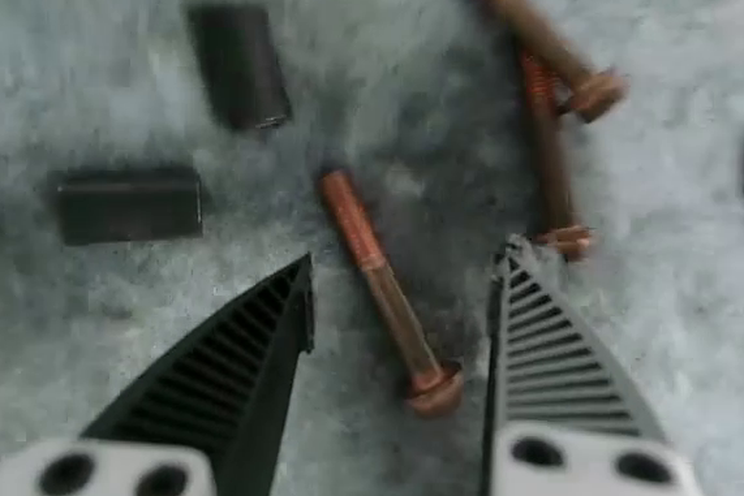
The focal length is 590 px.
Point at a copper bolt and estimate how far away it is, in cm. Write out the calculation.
Position in the image: (378, 284)
Edges: (344, 172), (445, 410)
Apparent size = sqrt((445 - 344)**2 + (410 - 172)**2) = 259 px
Actual size ~ 7.7 cm
Distance from the camera = focal length * actual size / apparent size = 590 * 7.7 / 259 = 17.5 cm
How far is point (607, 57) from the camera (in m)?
0.213
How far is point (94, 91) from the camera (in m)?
0.172
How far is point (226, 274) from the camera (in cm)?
17.6
